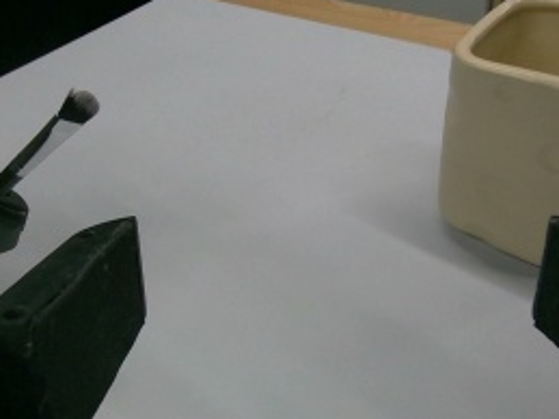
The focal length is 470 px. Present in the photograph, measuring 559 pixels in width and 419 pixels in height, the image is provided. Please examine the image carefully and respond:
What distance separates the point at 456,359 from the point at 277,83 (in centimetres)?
28.6

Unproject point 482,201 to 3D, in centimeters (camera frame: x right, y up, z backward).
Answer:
(10.1, 0.4, -23.0)

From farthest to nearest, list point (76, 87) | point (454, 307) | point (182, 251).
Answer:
point (76, 87) > point (182, 251) > point (454, 307)

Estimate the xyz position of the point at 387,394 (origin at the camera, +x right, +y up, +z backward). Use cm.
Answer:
(4.9, -8.3, -20.8)

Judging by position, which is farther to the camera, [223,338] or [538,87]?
[223,338]

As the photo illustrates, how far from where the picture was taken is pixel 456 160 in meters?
0.228

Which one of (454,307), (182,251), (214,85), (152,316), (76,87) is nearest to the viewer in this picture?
(454,307)

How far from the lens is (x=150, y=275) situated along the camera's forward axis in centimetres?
28.3

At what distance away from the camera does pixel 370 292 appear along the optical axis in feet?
0.811

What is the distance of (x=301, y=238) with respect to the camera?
11.14 inches

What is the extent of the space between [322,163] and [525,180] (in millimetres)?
150

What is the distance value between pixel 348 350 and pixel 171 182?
0.604 feet

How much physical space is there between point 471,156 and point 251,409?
156 mm

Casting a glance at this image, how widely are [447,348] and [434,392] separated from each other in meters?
0.022

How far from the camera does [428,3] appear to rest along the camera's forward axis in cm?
149.0

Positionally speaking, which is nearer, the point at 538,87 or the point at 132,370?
the point at 538,87

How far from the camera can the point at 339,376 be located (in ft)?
0.713

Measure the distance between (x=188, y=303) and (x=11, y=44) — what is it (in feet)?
4.190

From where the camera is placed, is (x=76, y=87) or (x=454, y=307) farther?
(x=76, y=87)

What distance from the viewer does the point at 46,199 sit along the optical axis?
35.3 centimetres

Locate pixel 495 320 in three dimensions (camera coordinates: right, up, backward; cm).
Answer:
(10.5, -5.4, -22.3)

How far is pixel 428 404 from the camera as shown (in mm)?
201

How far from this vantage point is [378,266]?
25.8 cm
